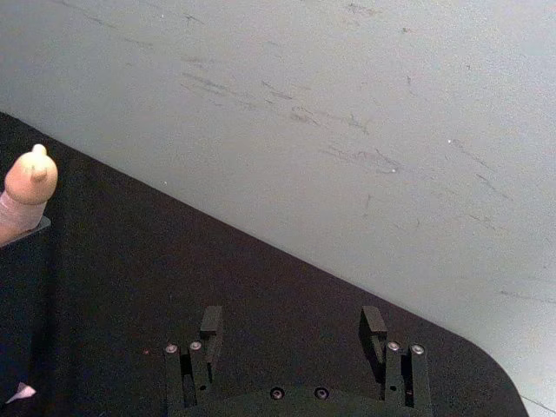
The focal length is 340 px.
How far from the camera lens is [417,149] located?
370 mm

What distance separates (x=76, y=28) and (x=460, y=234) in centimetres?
53.0

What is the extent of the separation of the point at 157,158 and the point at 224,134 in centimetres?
10.6

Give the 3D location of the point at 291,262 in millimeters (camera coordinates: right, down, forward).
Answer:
(19, 68, 430)

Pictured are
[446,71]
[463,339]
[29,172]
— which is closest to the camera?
[29,172]

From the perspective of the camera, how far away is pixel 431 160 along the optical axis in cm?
37.0

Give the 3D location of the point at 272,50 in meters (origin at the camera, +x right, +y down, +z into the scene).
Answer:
(-0.004, -0.173, 0.374)

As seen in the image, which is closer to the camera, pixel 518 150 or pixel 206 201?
pixel 518 150

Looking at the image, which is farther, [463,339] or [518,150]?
[463,339]

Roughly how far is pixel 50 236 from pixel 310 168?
285 mm

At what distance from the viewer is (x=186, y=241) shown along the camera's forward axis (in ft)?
1.305

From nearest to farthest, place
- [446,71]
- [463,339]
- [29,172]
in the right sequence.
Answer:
[29,172]
[446,71]
[463,339]

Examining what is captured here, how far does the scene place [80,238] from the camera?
34.8 centimetres

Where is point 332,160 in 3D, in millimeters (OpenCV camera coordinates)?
(65, -57, 400)

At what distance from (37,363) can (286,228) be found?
0.944ft

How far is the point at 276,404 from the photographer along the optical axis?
0.319 ft

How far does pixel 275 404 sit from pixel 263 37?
0.367m

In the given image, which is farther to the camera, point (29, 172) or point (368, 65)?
point (368, 65)

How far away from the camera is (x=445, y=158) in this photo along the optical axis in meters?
0.366

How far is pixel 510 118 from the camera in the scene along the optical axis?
13.21 inches

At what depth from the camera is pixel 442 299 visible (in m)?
0.426

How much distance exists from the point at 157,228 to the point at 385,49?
0.314 m

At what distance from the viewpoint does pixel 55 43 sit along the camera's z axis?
44.2cm
